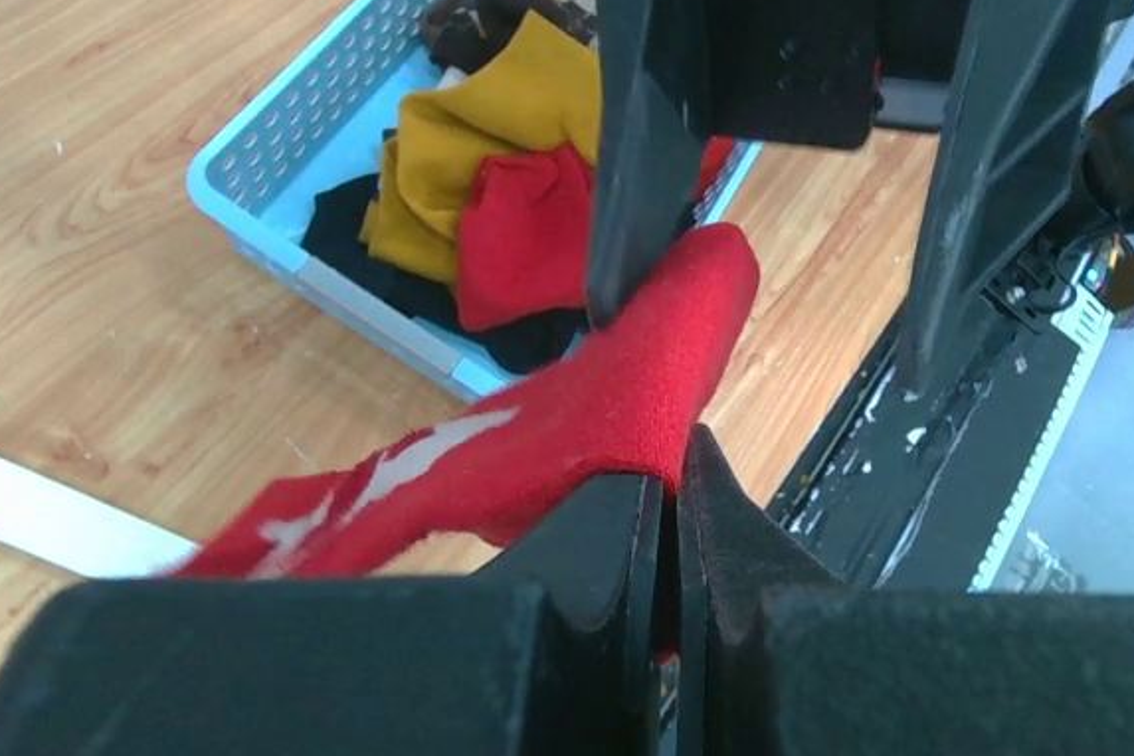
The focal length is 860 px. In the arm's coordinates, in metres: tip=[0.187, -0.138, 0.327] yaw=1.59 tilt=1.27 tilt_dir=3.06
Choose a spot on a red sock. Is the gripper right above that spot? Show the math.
Red sock: at (598, 416)
Spot straight below the gripper: (467, 580)
Offset right in the picture ≈ -0.016 m, ignoring height (the point only appears right of the landing spot because of the viewpoint)
Offset up in the picture ≈ -0.005 m, ignoring height (the point only appears above the landing spot because of the viewpoint)
Picture right, in the arm's axes = (cos(yaw), sin(yaw)) = (cos(1.59), sin(1.59)) = (-0.019, 1.000)
Picture up, in the arm's axes = (-sin(yaw), cos(yaw)) = (-1.000, -0.019)
Move = offset right * picture right + offset up * picture up = -0.016 * (-0.019, 1.000) + (-0.005) * (-1.000, -0.019) = (0.005, -0.016) m
Target = tip + move = (0.187, -0.138) + (0.005, -0.016) = (0.192, -0.154) m
Distance to move = sqrt(0.005^2 + (-0.016)^2) = 0.017 m
Lined up (within 0.02 m)? 0.017 < 0.02, so yes
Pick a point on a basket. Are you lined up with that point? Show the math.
Basket: at (293, 147)
Spot straight below the gripper: (467, 580)
Offset right in the picture ≈ -0.114 m
Offset up in the picture ≈ 0.204 m
Picture right, in the arm's axes = (cos(yaw), sin(yaw)) = (cos(1.59), sin(1.59)) = (-0.019, 1.000)
Picture up, in the arm's axes = (-sin(yaw), cos(yaw)) = (-1.000, -0.019)
Move = offset right * picture right + offset up * picture up = -0.114 * (-0.019, 1.000) + 0.204 * (-1.000, -0.019) = (-0.202, -0.118) m
Target = tip + move = (0.187, -0.138) + (-0.202, -0.118) = (-0.015, -0.256) m
Distance to move = sqrt((-0.202)^2 + (-0.118)^2) = 0.234 m
Lined up (within 0.02 m)? 0.234 >= 0.02, so no
